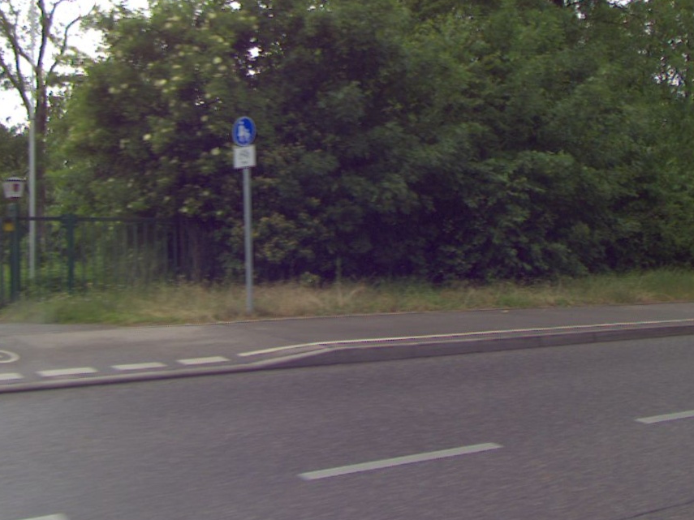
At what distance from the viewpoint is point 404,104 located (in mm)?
16289

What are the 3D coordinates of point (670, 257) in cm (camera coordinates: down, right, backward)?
(-7, 789, -2080)

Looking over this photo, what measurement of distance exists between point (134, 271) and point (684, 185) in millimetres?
13496

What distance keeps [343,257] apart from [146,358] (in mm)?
8047

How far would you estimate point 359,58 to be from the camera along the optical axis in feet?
49.7

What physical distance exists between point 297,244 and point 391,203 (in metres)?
1.86

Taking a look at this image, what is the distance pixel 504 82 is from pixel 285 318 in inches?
409

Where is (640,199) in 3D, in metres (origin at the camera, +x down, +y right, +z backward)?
(-1.44, 7.05, -20.33)

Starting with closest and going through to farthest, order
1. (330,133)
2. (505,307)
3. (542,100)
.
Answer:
(505,307) < (330,133) < (542,100)

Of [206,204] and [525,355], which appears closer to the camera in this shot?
[525,355]

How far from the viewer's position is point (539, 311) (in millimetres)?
12484

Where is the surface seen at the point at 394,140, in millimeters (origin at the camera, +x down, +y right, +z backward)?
(-2226, 881, -15574)

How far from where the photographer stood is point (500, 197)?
17060 mm

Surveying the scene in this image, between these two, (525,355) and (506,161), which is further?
(506,161)

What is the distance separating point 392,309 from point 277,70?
5550 mm

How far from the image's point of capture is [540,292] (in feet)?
50.1

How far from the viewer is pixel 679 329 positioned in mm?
11430

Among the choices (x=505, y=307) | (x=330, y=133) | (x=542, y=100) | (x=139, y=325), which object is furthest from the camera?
(x=542, y=100)

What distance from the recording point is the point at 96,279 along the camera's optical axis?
13.8 metres

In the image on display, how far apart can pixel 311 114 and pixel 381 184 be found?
188cm

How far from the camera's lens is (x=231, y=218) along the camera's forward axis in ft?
47.7

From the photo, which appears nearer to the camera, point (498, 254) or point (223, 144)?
point (223, 144)

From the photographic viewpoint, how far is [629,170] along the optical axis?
20520mm
